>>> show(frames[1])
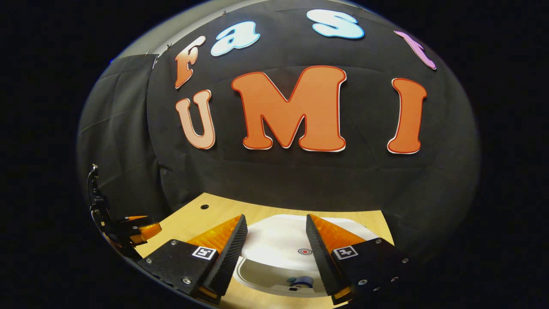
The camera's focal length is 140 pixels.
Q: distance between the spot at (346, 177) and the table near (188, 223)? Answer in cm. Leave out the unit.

81.4

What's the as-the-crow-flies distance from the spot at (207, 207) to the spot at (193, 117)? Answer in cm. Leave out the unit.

58.7

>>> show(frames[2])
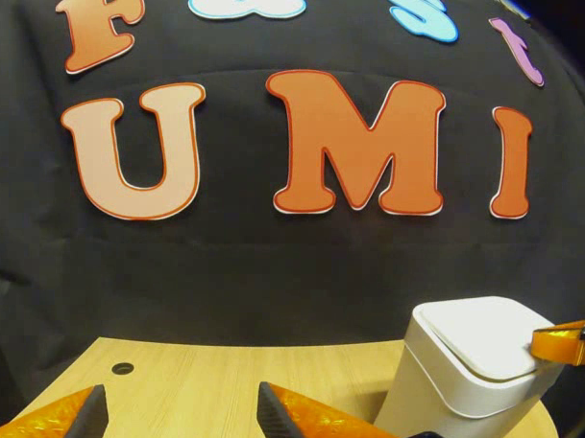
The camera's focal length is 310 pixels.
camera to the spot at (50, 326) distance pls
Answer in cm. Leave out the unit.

48.4

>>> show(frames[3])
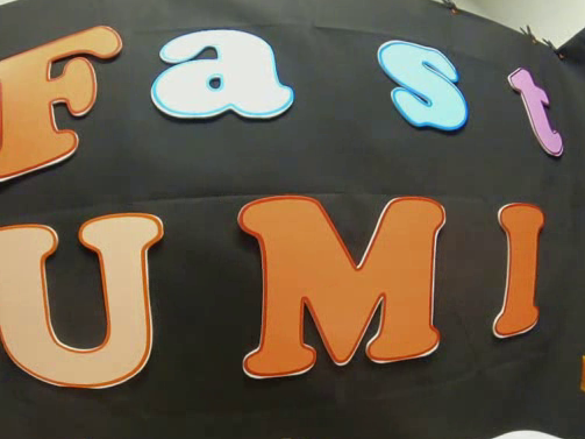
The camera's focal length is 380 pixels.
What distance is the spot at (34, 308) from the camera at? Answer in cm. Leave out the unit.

40.6

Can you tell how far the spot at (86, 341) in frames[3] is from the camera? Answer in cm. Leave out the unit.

41.9

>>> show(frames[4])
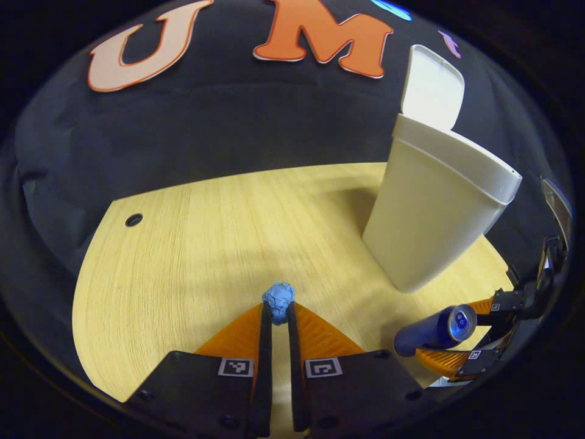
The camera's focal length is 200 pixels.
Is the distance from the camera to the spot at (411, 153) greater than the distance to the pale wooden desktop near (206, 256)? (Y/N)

N

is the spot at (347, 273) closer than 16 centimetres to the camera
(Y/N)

N

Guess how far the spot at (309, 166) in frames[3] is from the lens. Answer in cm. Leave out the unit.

55.0

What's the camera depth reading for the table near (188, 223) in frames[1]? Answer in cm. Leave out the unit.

56.5

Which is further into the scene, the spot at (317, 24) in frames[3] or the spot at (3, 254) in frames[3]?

spot at (317, 24) in frames[3]

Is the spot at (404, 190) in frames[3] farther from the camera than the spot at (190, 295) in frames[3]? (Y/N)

Y

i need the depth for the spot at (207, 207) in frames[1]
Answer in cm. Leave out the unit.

71.3

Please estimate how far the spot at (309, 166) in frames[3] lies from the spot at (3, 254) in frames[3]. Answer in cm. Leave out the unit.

47.0

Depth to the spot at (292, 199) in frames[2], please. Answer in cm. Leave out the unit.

54.4

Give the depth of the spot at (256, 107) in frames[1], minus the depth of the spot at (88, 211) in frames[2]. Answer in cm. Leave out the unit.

-10.4

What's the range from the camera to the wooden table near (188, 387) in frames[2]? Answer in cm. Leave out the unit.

46.2

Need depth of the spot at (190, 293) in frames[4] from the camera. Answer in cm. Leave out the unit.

25.8

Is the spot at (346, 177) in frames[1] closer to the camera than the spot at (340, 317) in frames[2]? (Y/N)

Y

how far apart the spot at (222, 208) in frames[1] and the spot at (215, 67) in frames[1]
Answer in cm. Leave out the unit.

80.1

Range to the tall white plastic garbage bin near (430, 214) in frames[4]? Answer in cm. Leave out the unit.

21.7

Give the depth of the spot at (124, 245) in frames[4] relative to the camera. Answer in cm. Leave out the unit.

30.3

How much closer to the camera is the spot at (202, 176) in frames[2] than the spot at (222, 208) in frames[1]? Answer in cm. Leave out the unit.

19.7

